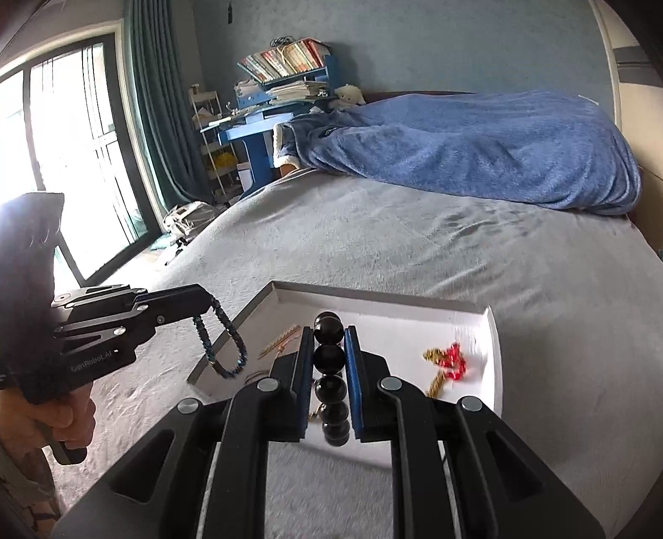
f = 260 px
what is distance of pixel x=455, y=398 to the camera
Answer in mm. around 207 mm
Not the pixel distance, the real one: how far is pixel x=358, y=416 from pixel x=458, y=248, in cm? around 42.2 cm
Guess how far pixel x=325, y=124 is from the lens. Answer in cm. around 102.6 cm
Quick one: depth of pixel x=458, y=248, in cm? around 42.2 cm
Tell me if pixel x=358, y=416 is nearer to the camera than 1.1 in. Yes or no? no
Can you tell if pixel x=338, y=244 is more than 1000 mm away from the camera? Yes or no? no
